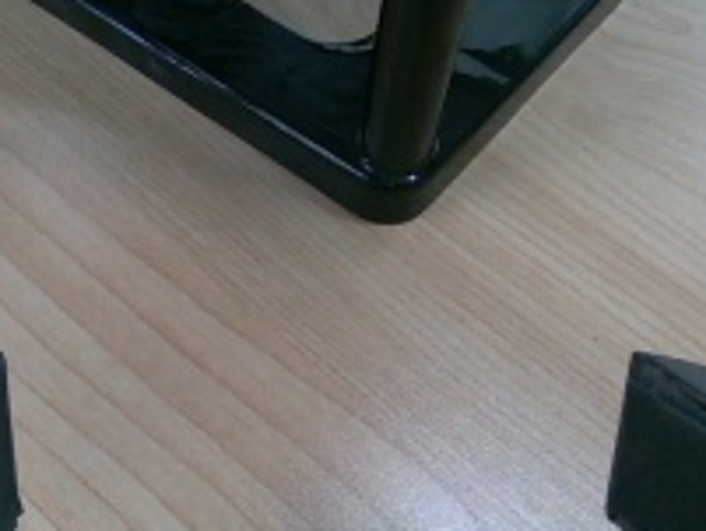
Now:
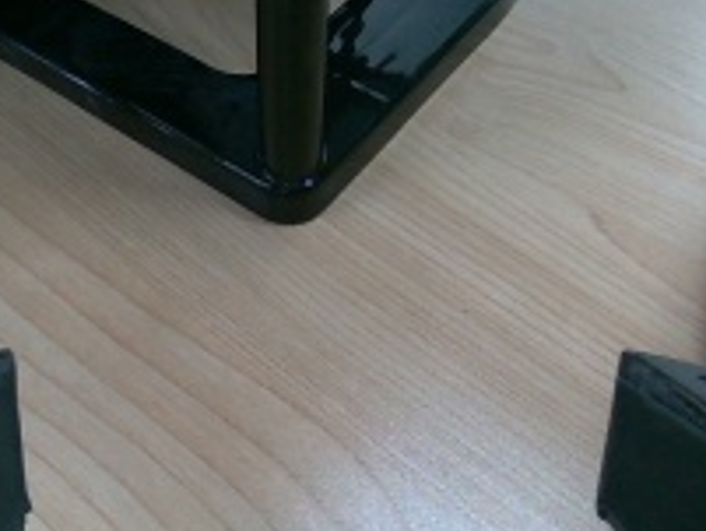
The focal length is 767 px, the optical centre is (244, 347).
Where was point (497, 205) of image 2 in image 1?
[628, 212]
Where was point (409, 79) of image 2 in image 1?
[529, 59]
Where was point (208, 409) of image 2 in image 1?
[293, 443]
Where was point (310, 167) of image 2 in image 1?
[419, 159]
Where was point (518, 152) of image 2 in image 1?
[651, 150]
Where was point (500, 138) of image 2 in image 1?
[630, 133]
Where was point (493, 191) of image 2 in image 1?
[623, 195]
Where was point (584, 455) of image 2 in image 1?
out of view
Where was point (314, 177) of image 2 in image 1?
[421, 171]
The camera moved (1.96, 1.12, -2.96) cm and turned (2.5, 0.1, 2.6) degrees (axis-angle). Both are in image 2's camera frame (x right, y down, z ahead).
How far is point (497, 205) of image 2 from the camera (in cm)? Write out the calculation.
In image 1: (628, 212)
Lens distortion: small
Corrected for the turn = (628, 212) rotated by (-2.5, -0.1, -2.6) degrees = (618, 229)
Parallax in x = 618 - 497 = 121 px
Pixels from centre = 618 - 244 = 374 px
Depth = (focal length * move right - pixels from centre * move ahead) / parallax = (767 * 1.96 - 374 * (-2.96)) / 121 = (1503.32 - (-1107.04)) / 121 = 2610.36 / 121 = 21.6 cm
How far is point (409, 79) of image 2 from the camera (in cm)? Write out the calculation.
In image 1: (529, 59)
Lens distortion: small
Corrected for the turn = (529, 59) rotated by (-2.5, -0.1, -2.6) degrees = (511, 84)
Parallax in x = 511 - 409 = 102 px
Pixels from centre = 511 - 244 = 267 px
Depth = (focal length * move right - pixels from centre * move ahead) / parallax = (767 * 1.96 - 267 * (-2.96)) / 102 = (1503.32 - (-790.32)) / 102 = 2293.64 / 102 = 22.5 cm
